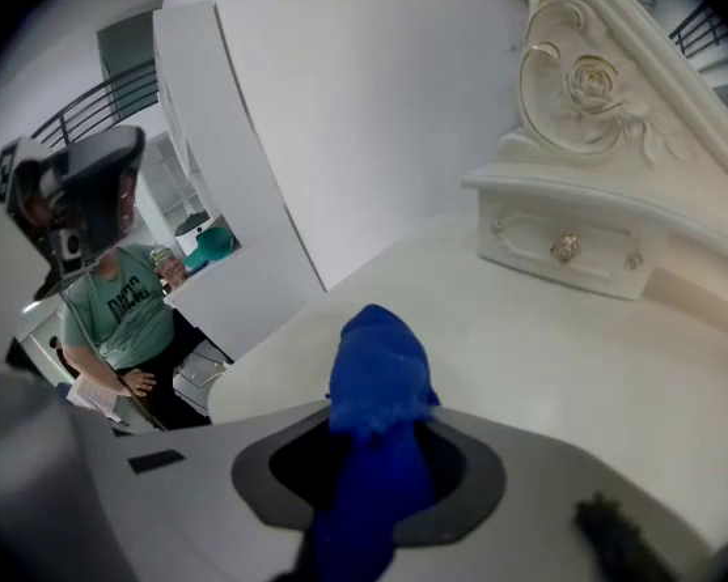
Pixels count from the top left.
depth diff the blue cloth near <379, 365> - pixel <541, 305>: -4.0 centimetres
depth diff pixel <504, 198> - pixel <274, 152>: -49.5 centimetres
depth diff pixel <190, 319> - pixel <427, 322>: 51.0 centimetres
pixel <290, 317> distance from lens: 98.1 centimetres
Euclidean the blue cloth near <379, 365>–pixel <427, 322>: 8.1 centimetres
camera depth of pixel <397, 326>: 10.5 centimetres
